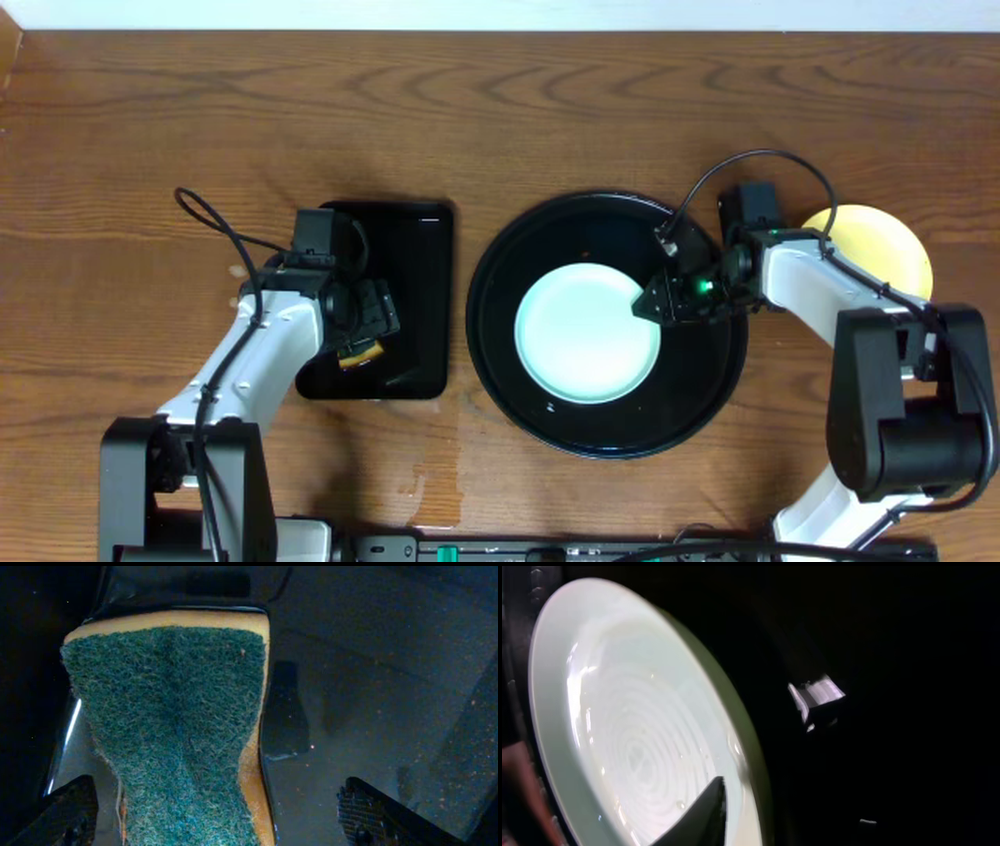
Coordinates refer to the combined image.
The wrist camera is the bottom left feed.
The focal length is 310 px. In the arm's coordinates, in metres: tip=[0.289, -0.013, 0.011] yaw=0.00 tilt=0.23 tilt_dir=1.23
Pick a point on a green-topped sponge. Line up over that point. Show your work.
Green-topped sponge: pixel (174, 732)
Going straight down, the gripper lands at: (215, 793)
Offset right in the image: about -0.012 m
Offset up in the image: about 0.022 m
Image right, in the arm's axes = (cos(yaw), sin(yaw)) = (cos(0.00), sin(0.00)) = (1.000, 0.000)
Image up, in the arm's axes = (-sin(yaw), cos(yaw)) = (0.000, 1.000)
Move = offset right * image right + offset up * image up = -0.012 * (1.000, 0.000) + 0.022 * (0.000, 1.000) = (-0.012, 0.022) m
Target = tip + move = (0.289, -0.013) + (-0.012, 0.022) = (0.277, 0.009) m
Distance to move = sqrt((-0.012)^2 + 0.022^2) = 0.025 m
Already lined up (within 0.02 m)? 0.025 >= 0.02, so no
